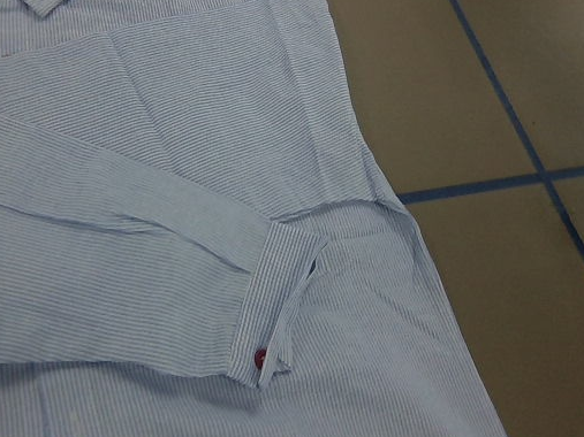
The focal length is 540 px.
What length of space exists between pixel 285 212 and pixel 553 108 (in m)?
0.325

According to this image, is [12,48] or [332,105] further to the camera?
[332,105]

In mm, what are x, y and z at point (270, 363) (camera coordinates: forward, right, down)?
(329, -13, 88)

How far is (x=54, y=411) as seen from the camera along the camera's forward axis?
0.290 meters

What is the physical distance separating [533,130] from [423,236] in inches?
7.32

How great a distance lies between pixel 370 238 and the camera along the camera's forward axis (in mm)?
404

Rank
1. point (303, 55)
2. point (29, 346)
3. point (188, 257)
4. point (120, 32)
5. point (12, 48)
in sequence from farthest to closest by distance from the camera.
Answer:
point (303, 55)
point (120, 32)
point (12, 48)
point (188, 257)
point (29, 346)

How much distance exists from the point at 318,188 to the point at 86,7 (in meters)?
0.231

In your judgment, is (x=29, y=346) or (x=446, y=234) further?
(x=446, y=234)

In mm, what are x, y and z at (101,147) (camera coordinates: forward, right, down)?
(357, -129, -48)

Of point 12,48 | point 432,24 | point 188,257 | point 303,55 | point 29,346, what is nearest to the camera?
point 29,346

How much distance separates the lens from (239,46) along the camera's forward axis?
44.1 cm

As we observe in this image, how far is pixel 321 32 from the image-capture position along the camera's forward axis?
1.500 ft

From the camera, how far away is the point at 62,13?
39.6cm

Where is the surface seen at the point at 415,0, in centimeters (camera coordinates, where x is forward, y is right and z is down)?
(54.4, 12.5, -22.2)

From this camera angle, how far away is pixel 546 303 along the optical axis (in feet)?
1.435

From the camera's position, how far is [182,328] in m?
0.320

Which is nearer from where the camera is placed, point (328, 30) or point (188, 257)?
point (188, 257)

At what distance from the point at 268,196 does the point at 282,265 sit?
56 millimetres

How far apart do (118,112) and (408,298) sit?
0.815ft

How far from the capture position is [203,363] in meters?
0.317

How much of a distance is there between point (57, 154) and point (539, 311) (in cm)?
37.7

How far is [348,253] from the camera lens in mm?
392
